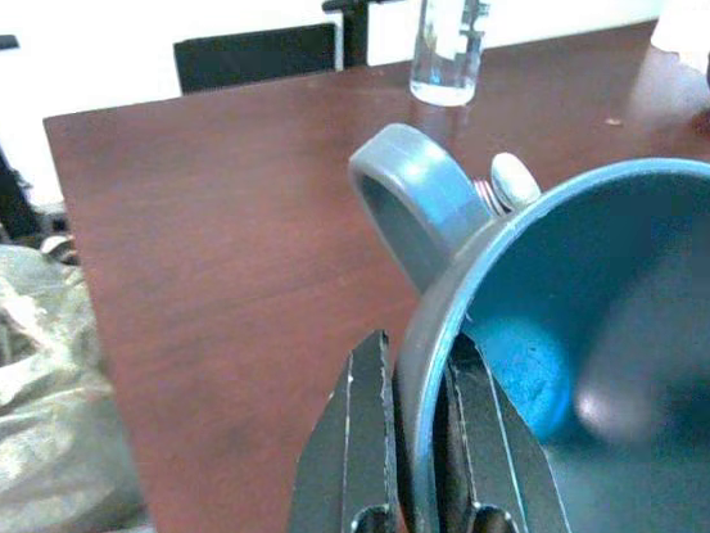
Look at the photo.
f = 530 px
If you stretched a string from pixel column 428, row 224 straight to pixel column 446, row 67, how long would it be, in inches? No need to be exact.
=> Approximately 20 inches.
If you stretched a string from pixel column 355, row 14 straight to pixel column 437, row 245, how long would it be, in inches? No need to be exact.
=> Approximately 51 inches.
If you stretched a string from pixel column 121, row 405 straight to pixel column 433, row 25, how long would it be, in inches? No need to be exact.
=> Approximately 18 inches.
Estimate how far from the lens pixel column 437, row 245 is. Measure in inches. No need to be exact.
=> Approximately 4 inches.
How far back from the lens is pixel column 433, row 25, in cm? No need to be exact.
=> Approximately 54 centimetres.
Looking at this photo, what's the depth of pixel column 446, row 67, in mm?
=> Approximately 553 millimetres.
